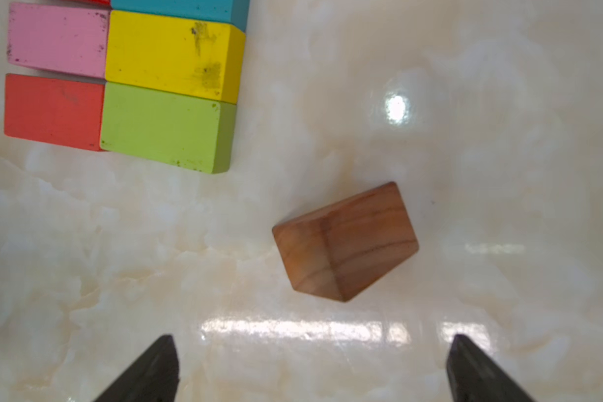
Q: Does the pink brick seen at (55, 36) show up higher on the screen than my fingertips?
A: Yep
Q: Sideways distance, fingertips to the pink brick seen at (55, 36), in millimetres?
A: 124 millimetres left
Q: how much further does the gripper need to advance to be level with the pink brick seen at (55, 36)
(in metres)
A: 0.104 metres
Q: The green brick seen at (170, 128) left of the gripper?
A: Yep
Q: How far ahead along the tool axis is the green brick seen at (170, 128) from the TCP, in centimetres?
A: 7.6 centimetres
